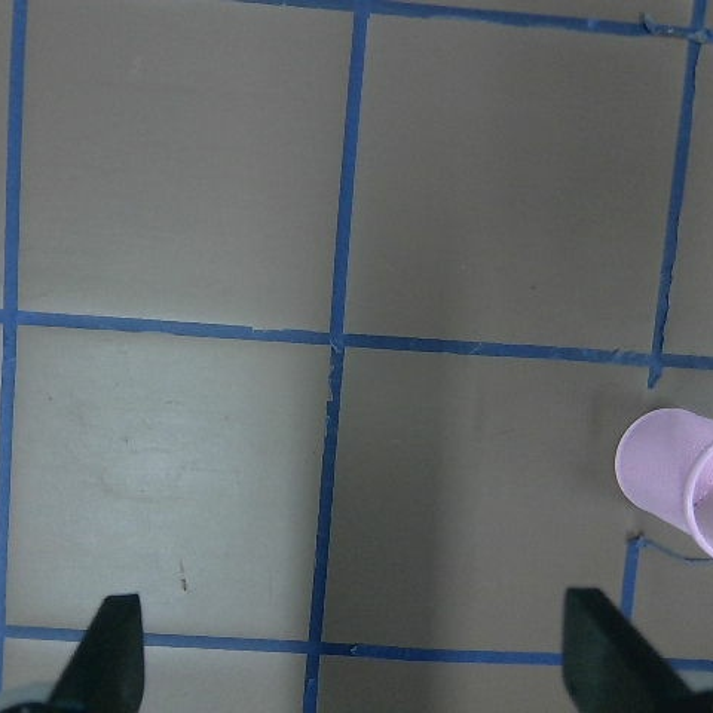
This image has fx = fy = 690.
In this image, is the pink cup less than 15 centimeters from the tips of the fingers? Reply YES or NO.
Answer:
NO
